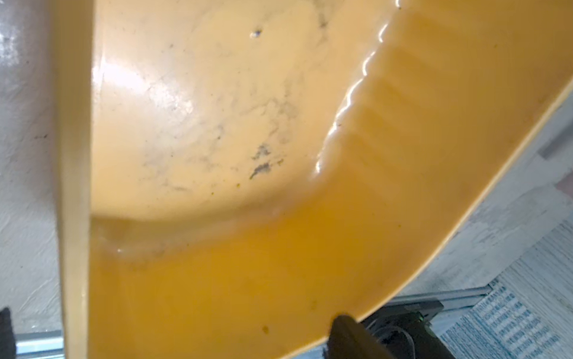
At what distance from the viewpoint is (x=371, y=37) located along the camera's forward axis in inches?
7.13

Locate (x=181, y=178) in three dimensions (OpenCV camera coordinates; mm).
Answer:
(-46, 0, 172)

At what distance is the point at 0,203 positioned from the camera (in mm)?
130

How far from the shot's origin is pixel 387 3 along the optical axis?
6.78 inches

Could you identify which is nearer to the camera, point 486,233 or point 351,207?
point 351,207

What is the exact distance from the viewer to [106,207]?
158mm

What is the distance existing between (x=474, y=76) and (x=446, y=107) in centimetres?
1.5

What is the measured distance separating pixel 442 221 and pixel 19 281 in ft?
0.605

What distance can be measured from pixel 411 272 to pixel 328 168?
56 millimetres

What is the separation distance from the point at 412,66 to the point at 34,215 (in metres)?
0.167

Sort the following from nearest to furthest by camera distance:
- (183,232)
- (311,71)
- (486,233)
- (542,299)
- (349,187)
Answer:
(311,71), (183,232), (349,187), (486,233), (542,299)

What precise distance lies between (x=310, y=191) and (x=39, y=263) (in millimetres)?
140

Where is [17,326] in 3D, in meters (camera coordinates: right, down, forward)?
(-0.131, 0.069, 0.181)

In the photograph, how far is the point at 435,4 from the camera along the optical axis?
0.169m

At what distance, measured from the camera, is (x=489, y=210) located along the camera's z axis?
47.6cm

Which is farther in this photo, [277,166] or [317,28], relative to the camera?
[277,166]

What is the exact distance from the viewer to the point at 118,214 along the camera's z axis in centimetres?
16.4

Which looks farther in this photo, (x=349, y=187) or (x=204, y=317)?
(x=349, y=187)

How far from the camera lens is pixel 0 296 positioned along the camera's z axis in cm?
16.1

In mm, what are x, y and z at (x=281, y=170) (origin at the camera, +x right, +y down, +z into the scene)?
(-4, -5, 211)

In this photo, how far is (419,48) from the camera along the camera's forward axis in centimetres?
18.0

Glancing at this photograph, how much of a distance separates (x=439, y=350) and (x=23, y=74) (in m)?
0.568

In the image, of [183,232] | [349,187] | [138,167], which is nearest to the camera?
[138,167]
